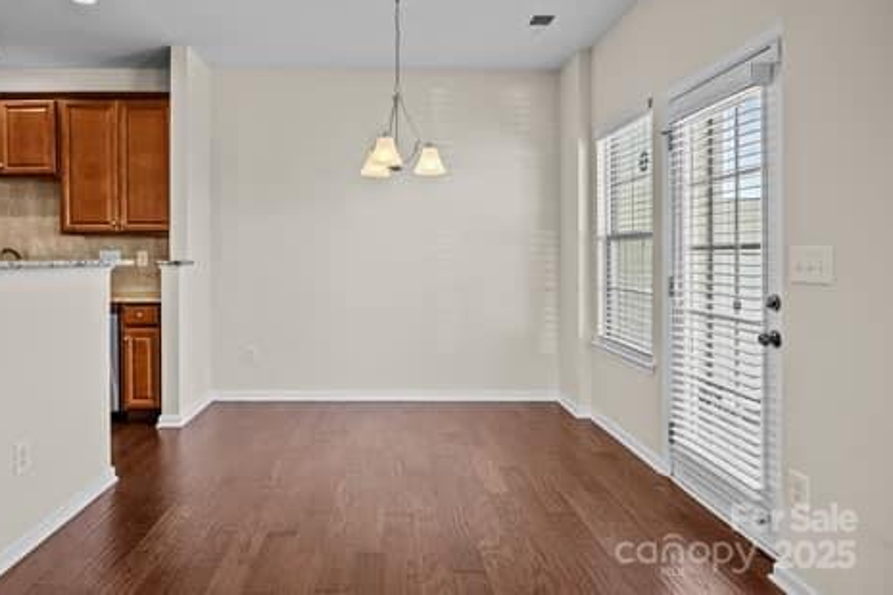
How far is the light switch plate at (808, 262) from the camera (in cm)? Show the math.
Edges: (788, 265), (834, 265)
Actual size ~ 16.0 cm
Size in the image = 834 - 788 = 46 px
Focal length ~ 630 px
Distance = focal length * actual size / size in the image = 630 * 16.0 / 46 = 219.1 cm
